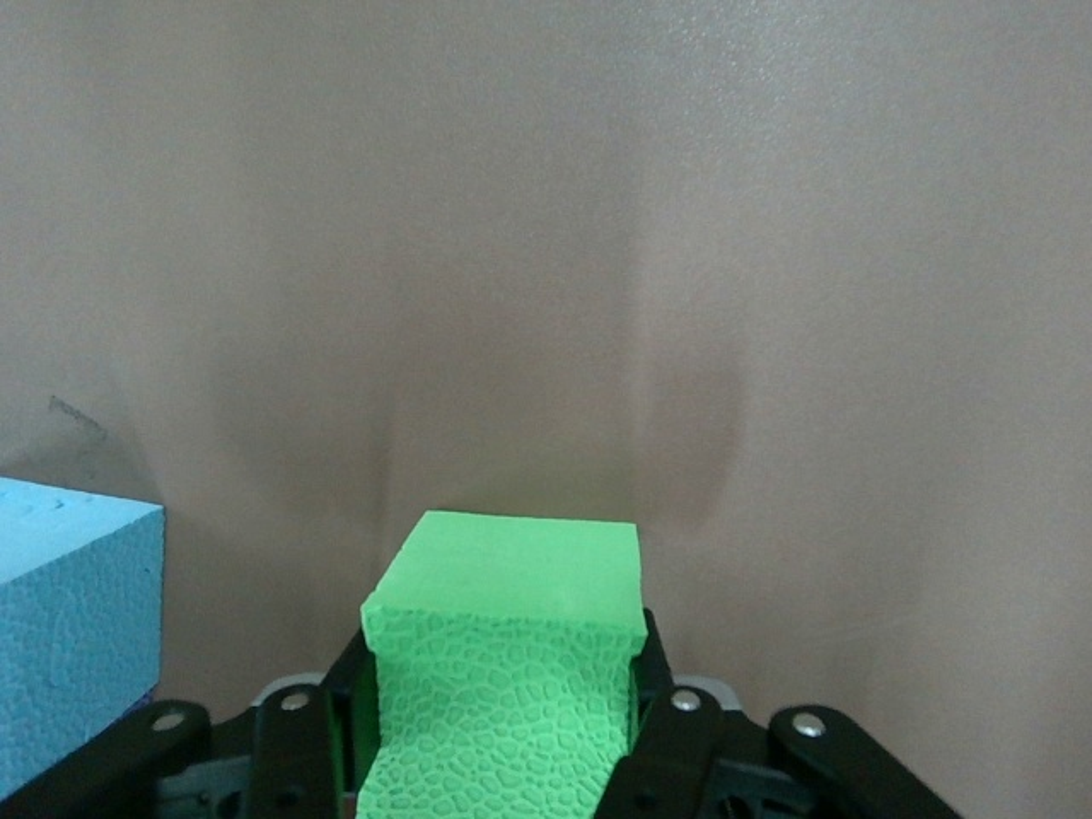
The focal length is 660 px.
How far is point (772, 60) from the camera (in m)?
0.163
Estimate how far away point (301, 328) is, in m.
0.185
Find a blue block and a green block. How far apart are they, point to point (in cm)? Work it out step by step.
Blue block: at (81, 555), depth ≈ 16.7 cm
Green block: at (505, 621), depth ≈ 13.0 cm
Difference in the image plane ≈ 11.1 cm
Depth difference = 16.7 - 13.0 = 3.7 cm
Straight-line distance = √(difference in the image plane² + depth difference²) = √(11.1² + 3.7²) = 11.7 cm
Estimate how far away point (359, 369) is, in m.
0.186
